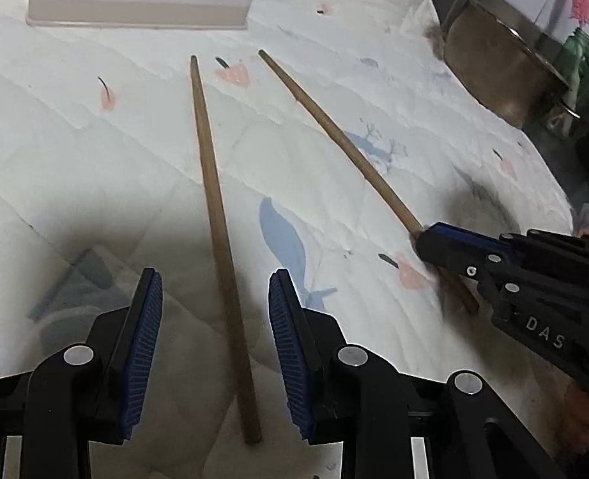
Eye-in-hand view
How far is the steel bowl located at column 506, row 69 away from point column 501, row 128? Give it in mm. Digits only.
68
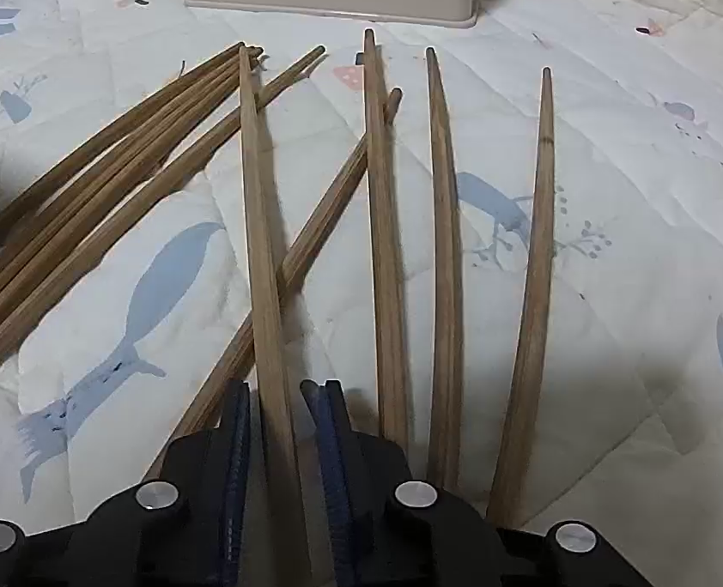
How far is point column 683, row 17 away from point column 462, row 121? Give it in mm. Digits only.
244
